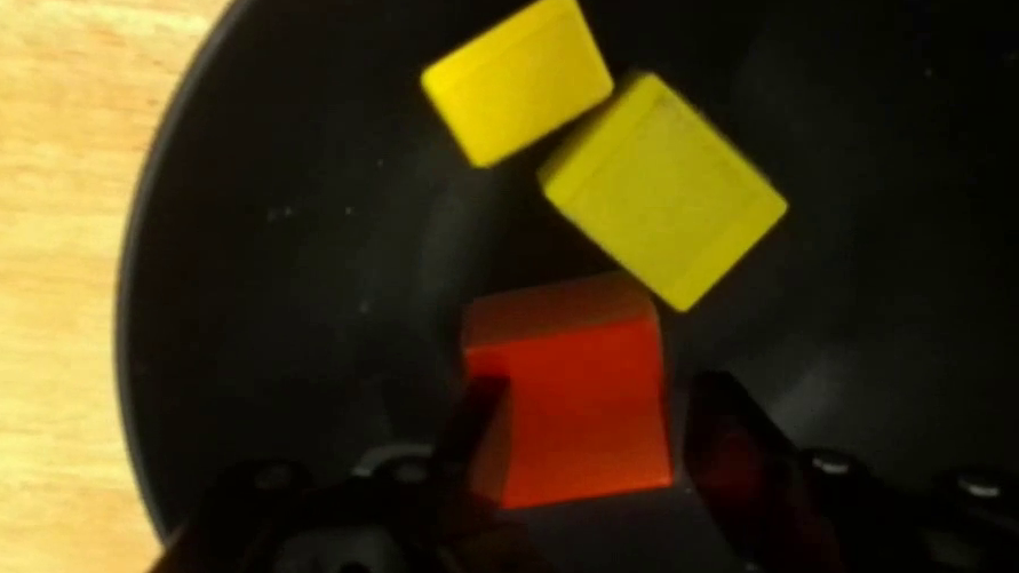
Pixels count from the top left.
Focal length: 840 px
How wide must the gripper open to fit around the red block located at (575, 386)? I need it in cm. around 2.9 cm
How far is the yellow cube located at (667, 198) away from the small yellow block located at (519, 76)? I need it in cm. around 3.3 cm
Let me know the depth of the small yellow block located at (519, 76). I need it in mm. around 135 mm
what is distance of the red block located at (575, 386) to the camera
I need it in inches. around 6.0 in
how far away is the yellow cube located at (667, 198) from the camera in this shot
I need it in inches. around 5.7 in
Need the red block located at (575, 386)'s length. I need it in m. around 0.041 m
